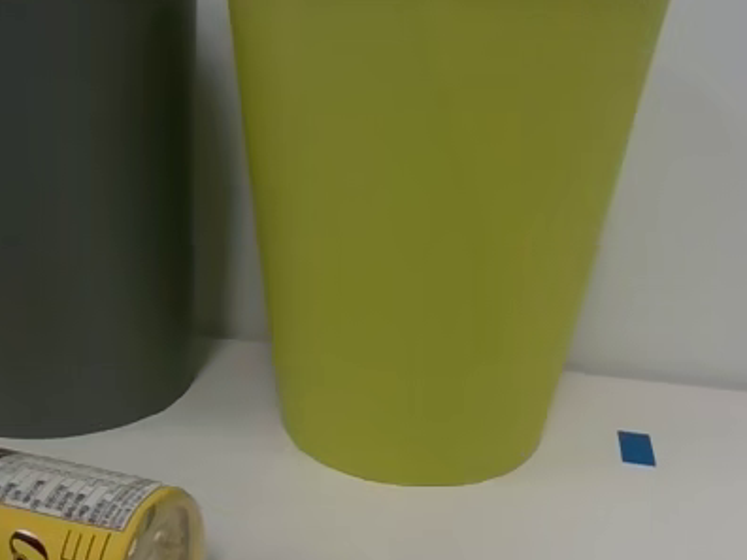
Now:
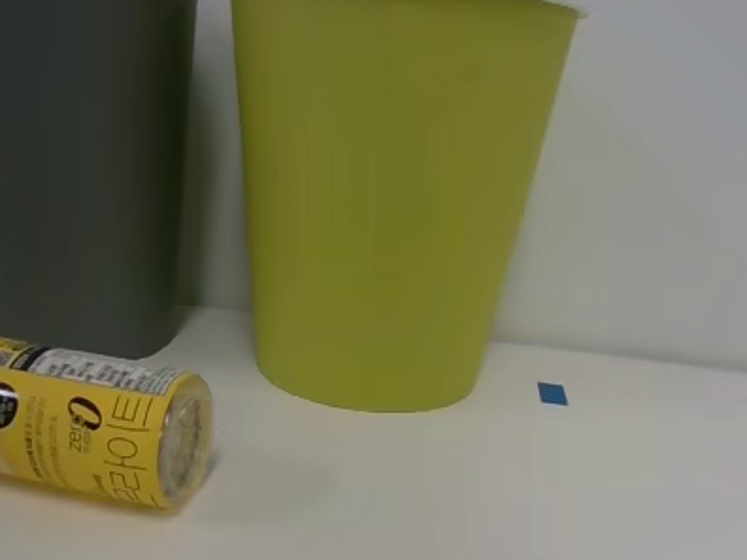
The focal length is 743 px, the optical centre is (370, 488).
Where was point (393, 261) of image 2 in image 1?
[432, 313]
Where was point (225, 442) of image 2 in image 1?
[230, 538]
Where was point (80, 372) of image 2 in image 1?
[26, 495]
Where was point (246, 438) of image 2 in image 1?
[256, 532]
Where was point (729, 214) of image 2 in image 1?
out of view
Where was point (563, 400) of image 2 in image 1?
[648, 458]
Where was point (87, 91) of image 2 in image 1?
[55, 118]
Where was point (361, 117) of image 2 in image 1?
[385, 139]
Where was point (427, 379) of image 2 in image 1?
[479, 447]
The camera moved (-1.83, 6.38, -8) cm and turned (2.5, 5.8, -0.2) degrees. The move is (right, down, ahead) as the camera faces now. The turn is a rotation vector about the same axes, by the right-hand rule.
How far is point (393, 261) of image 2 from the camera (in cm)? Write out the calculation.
Same point in image 1: (432, 313)
Lens distortion: small
Without the rotation = (432, 313) rotated by (-2.5, -5.8, 0.2) degrees = (357, 348)
Parallax in y = 348 - 261 = 87 px
Pixels from centre = 348 - 488 = -140 px
Depth = (focal length * move down - pixels from centre * move ahead) / parallax = (743 * 6.38 - (-140) * (-8)) / 87 = (4740.34 - 1120) / 87 = 3620.34 / 87 = 41.6 cm
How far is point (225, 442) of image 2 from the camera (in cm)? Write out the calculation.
Same point in image 1: (230, 538)
Lens distortion: small
Without the rotation = (230, 538) rotated by (-2.5, -5.8, 0.2) degrees = (149, 572)
Parallax in y = 572 - 442 = 130 px
Pixels from centre = 572 - 488 = 84 px
Depth = (focal length * move down - pixels from centre * move ahead) / parallax = (743 * 6.38 - 84 * (-8)) / 130 = (4740.34 - (-672)) / 130 = 5412.34 / 130 = 41.6 cm
